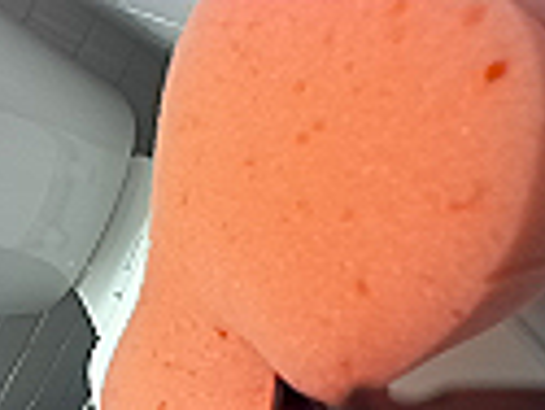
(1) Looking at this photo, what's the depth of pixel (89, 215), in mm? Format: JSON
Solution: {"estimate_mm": 469}
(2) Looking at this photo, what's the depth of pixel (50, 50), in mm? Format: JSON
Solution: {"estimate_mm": 422}
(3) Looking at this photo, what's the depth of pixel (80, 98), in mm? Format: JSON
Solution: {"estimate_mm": 433}
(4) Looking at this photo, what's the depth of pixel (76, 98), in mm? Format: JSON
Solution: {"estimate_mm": 429}
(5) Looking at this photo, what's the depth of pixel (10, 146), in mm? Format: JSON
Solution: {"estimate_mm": 372}
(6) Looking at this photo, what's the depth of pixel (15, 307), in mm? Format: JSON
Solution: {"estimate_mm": 468}
